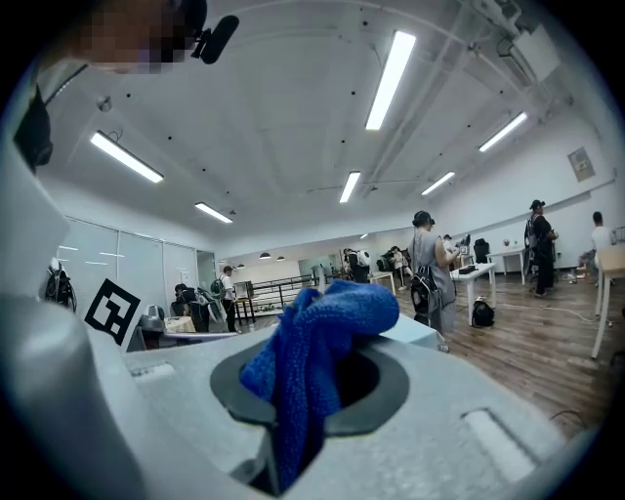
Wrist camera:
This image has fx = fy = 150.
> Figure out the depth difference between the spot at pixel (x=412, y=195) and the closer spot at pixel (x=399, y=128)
2.66 m.
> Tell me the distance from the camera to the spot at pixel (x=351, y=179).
2.52 m.
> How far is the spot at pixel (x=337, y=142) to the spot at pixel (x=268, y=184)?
2.00 m.
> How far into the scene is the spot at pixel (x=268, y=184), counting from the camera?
3.54 m.
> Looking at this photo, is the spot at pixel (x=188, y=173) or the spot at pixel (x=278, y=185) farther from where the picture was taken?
The spot at pixel (x=278, y=185).
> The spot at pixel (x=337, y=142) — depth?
2.52 m.
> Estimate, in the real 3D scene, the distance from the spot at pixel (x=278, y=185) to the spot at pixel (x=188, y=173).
2.17 m.
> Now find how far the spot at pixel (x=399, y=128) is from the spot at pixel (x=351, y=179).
1.40 m.
